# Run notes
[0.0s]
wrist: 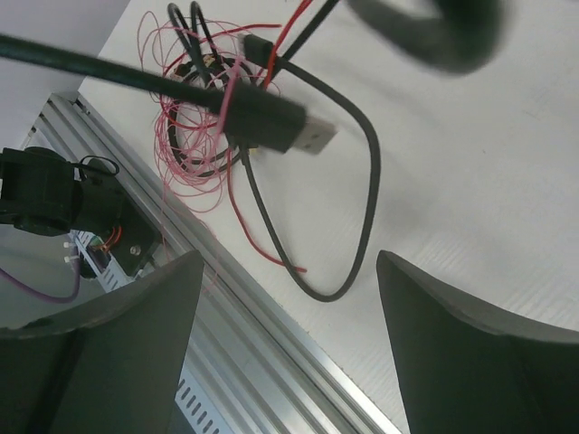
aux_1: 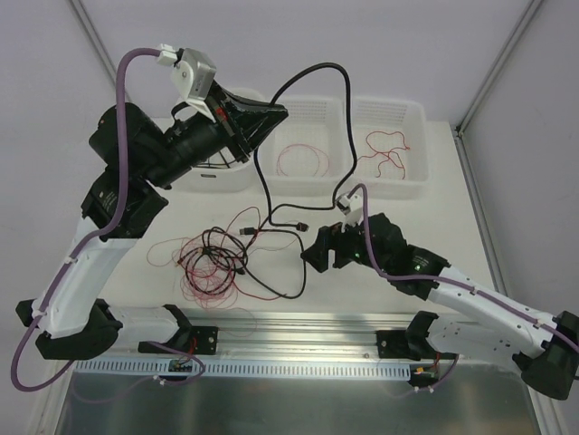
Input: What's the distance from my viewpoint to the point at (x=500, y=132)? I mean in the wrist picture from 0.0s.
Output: About 29.2cm
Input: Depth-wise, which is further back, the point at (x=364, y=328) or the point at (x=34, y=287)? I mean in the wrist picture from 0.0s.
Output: The point at (x=34, y=287)
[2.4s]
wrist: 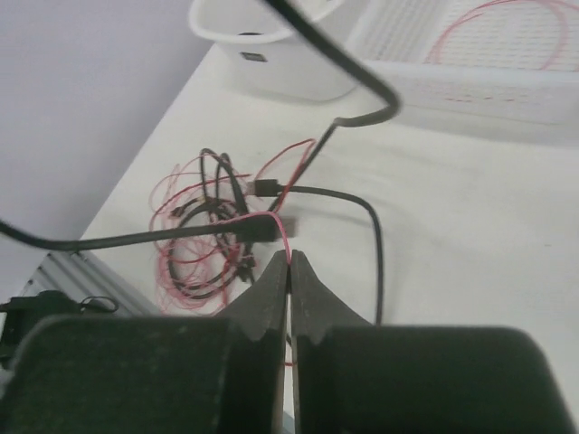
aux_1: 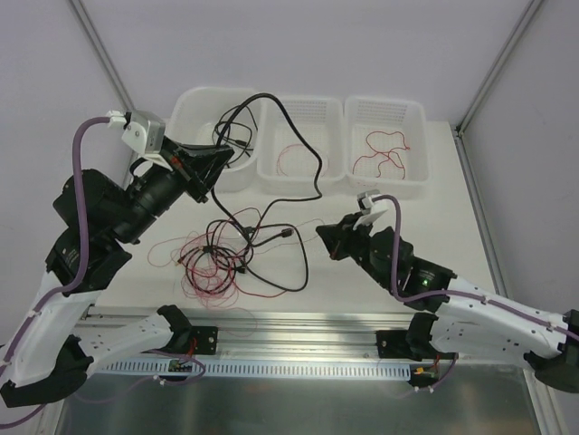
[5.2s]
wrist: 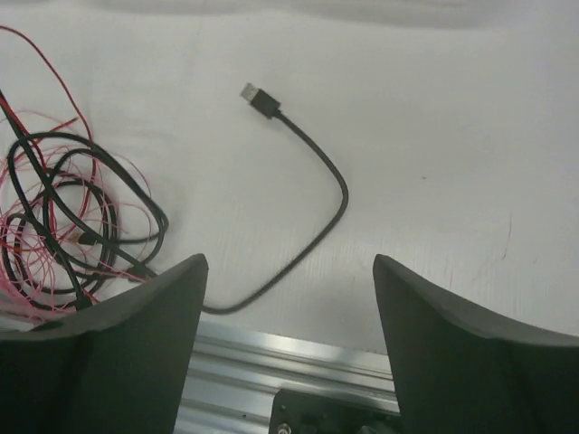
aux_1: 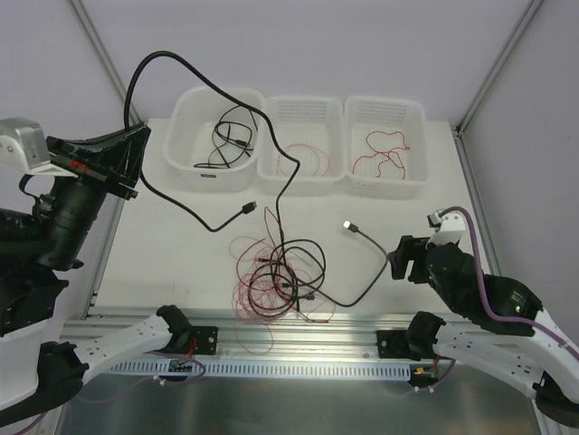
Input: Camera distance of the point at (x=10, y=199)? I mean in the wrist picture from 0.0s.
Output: About 35.1cm
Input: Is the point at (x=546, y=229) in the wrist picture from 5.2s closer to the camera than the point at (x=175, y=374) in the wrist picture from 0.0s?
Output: Nope
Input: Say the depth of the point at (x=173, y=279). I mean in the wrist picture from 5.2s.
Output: About 11.2cm
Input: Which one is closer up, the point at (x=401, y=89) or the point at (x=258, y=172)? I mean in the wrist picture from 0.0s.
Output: The point at (x=401, y=89)
